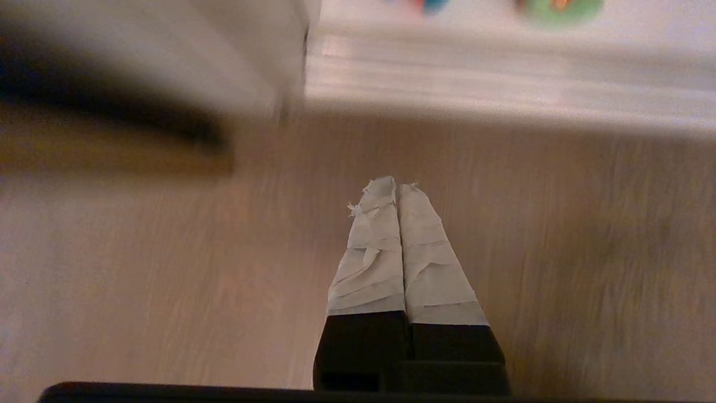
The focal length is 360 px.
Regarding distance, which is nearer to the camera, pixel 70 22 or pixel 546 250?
pixel 70 22

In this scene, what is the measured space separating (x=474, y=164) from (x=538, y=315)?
11.21 inches

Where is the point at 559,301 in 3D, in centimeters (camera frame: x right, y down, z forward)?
(34.4, 16.3, 62.0)

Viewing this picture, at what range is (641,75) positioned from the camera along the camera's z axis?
0.520 m

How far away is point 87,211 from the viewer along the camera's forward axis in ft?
1.912

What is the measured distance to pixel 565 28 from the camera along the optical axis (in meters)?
0.502

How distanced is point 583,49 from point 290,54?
410mm

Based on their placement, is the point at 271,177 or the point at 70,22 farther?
the point at 271,177

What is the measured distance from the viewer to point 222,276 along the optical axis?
0.598 metres

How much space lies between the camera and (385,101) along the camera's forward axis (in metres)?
0.521

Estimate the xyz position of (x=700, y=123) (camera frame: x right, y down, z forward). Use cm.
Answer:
(50.4, -12.3, 53.2)

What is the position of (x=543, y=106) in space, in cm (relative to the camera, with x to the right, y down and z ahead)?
(26.7, -14.6, 52.4)

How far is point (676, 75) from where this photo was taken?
0.521 metres

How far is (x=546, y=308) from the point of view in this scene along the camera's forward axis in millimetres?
620

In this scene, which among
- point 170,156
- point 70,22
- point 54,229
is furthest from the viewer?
point 54,229

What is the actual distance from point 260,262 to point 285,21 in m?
0.370

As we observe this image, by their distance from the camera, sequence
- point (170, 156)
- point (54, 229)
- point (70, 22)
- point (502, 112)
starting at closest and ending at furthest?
1. point (70, 22)
2. point (170, 156)
3. point (502, 112)
4. point (54, 229)

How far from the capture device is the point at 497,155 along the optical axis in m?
0.595

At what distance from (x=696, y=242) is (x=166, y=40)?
0.823 m

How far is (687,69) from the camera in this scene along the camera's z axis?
52.0cm

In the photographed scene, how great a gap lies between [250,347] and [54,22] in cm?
52.5

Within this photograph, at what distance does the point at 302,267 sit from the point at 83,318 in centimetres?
37.6
